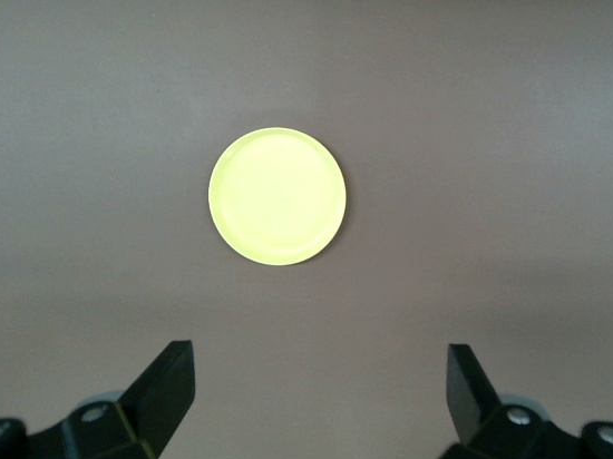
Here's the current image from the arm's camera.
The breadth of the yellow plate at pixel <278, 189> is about 18.6 cm.
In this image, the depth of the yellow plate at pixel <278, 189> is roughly 59.0 cm.
